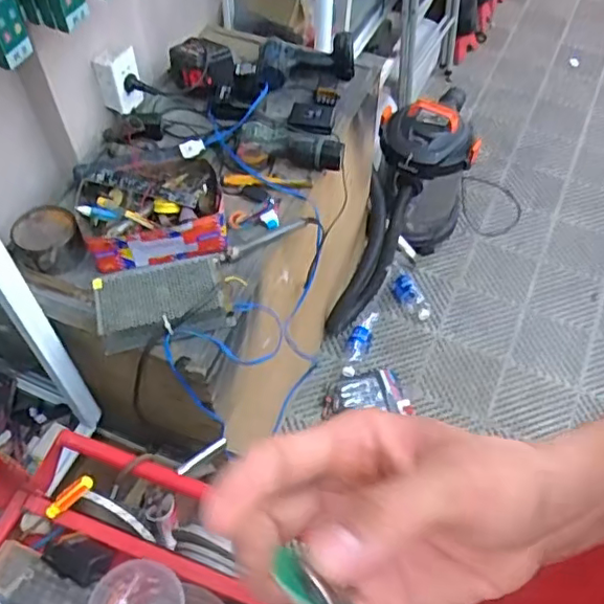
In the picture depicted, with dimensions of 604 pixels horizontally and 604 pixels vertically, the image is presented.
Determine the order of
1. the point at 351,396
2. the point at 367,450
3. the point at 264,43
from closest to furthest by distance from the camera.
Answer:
the point at 367,450
the point at 264,43
the point at 351,396

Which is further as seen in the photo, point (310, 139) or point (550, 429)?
point (550, 429)

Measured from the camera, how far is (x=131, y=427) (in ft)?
4.008

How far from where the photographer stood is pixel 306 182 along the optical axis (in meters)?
1.146

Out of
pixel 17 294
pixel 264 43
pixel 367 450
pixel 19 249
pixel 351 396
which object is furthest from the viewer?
pixel 351 396

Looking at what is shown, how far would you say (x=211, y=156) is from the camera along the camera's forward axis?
1181 mm

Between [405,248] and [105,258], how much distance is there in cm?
106.4

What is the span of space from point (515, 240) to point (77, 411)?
1.473 m

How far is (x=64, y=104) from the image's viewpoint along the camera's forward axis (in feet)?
3.676

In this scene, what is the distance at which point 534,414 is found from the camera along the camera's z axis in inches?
67.19

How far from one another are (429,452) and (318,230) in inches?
35.74

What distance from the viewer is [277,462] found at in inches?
9.81

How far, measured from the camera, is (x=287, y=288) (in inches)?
47.28

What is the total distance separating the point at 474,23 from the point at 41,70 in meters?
2.001

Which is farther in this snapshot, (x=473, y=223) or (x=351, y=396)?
(x=473, y=223)

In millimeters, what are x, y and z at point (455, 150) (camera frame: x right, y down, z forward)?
(420, -414, 1711)

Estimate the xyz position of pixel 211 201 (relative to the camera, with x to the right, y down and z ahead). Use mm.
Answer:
(-151, -168, 1052)

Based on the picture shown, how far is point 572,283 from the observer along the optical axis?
6.410ft

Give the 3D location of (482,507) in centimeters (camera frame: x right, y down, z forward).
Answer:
(6.6, 7.6, 23.2)

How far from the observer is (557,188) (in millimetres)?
2254

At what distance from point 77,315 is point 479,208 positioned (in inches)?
57.88

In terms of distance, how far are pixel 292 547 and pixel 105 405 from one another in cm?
102.8

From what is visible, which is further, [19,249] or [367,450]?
[19,249]
